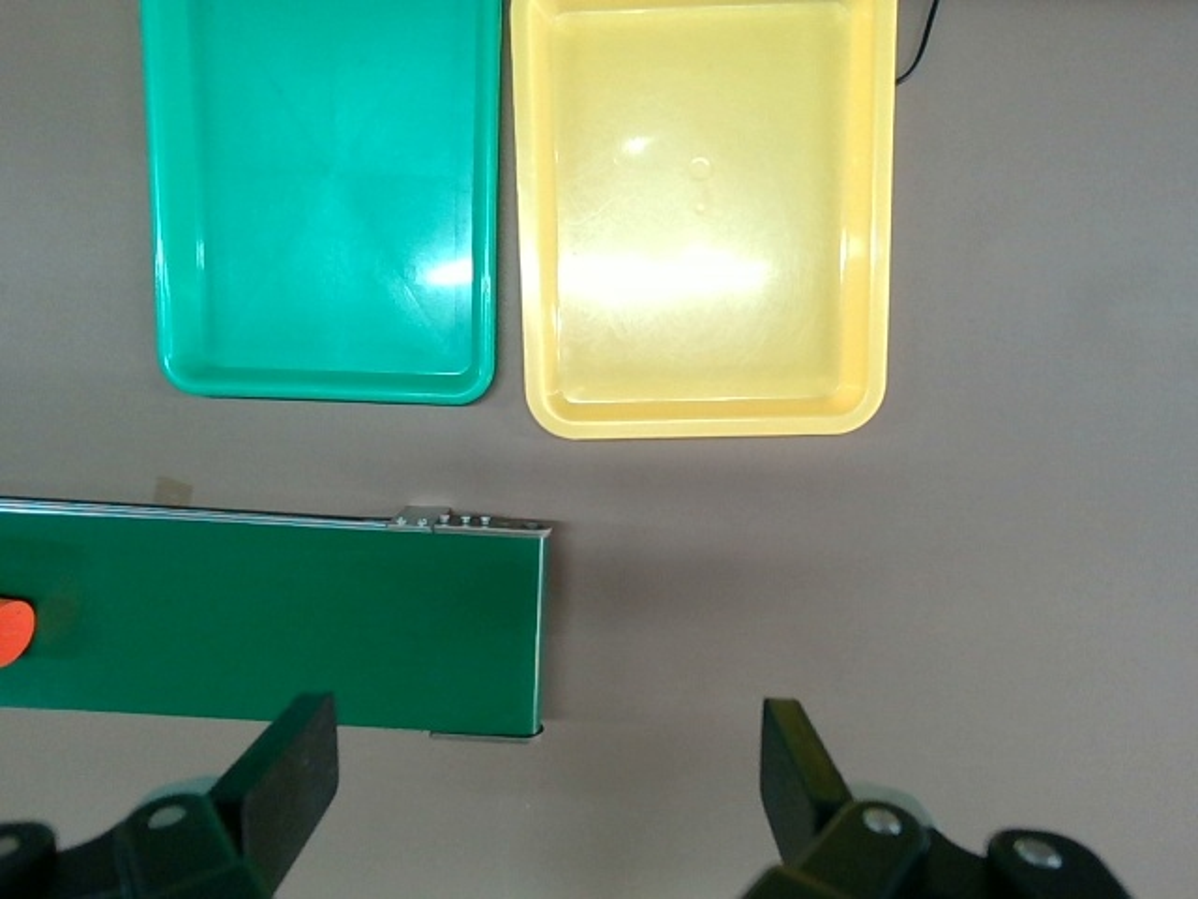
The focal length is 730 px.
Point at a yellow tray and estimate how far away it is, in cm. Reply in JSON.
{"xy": [704, 216], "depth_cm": 54.1}
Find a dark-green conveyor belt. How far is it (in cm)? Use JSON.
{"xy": [283, 618], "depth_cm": 51.9}
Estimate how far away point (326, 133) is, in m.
0.538
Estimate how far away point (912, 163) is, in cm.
53.3
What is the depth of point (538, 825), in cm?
60.9
